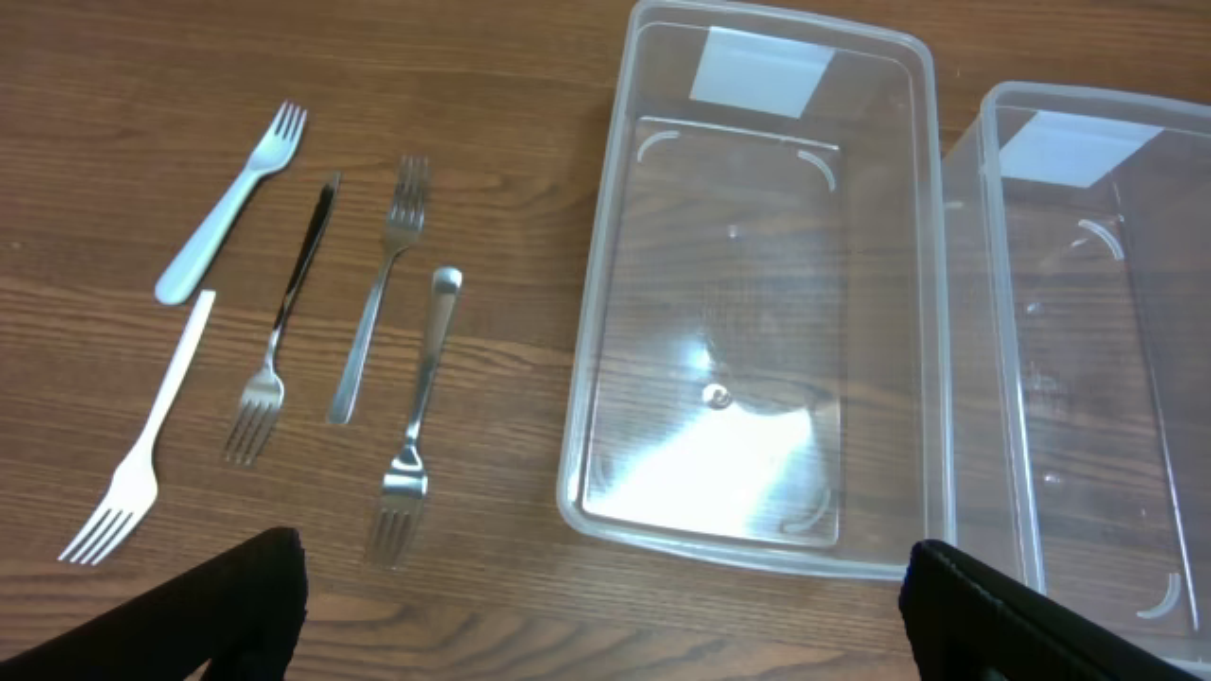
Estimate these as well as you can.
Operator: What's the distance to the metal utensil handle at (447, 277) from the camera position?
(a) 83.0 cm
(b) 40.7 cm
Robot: (b) 40.7 cm
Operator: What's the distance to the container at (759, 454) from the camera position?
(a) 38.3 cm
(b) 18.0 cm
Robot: (a) 38.3 cm
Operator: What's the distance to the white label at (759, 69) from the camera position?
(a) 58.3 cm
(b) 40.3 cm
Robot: (b) 40.3 cm
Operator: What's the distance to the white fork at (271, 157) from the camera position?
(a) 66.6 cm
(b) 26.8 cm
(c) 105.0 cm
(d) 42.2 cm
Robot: (d) 42.2 cm
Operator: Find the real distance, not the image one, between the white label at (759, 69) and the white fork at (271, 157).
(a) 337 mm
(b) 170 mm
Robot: (a) 337 mm
